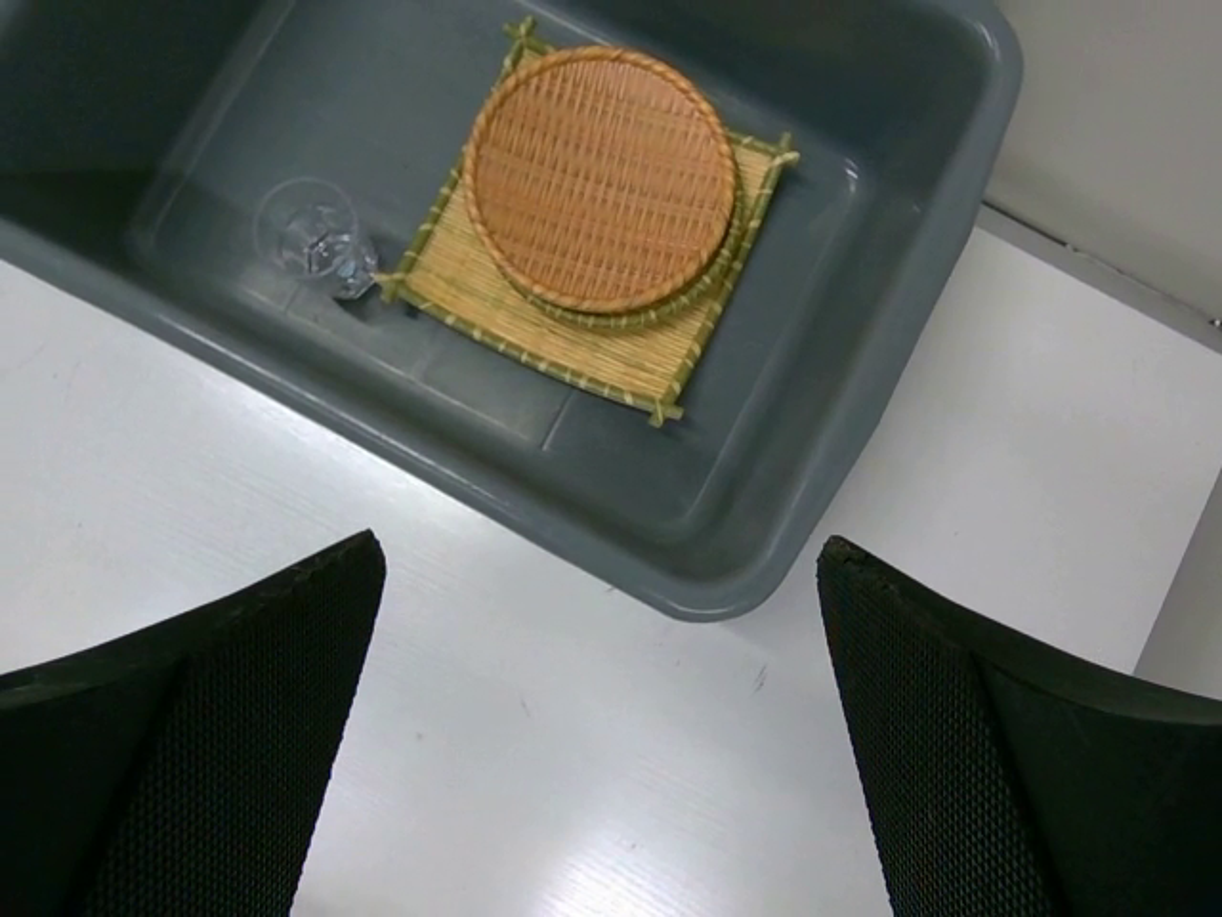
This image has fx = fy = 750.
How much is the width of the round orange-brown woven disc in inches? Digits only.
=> 7.1
